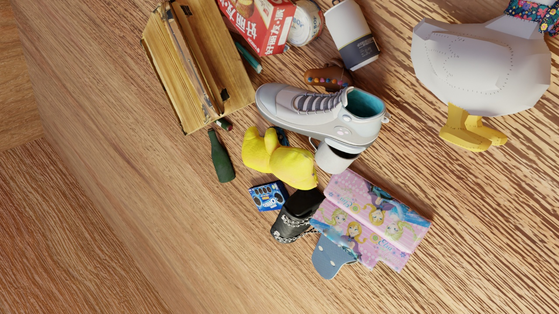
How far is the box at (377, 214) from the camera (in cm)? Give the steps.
Endpoints: (323, 191), (413, 251)
Actual size ≈ 23.1 cm
Size in the image = √((413 - 323)² + (251 - 191)²) = 108 px
Focal length ≈ 400 px
Depth = focal length · actual size / size in the image = 400 · 23.1 / 108 = 85.6 cm
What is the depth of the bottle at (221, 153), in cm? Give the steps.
Endpoints: (210, 128), (228, 181)
Actual size ≈ 17.6 cm
Size in the image = √((228 - 210)² + (181 - 128)²) = 56 px
Depth = focal length · actual size / size in the image = 400 · 17.6 / 56 = 125.7 cm
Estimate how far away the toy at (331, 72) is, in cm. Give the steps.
Endpoints: (305, 82), (344, 64)
Actual size ≈ 8.3 cm
Size in the image = √((344 - 305)² + (82 - 64)²) = 43 px
Depth = focal length · actual size / size in the image = 400 · 8.3 / 43 = 77.2 cm
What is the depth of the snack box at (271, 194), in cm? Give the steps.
Endpoints: (253, 201), (288, 192)
Actual size ≈ 10.3 cm
Size in the image = √((288 - 253)² + (201 - 192)²) = 36 px
Depth = focal length · actual size / size in the image = 400 · 10.3 / 36 = 114.4 cm
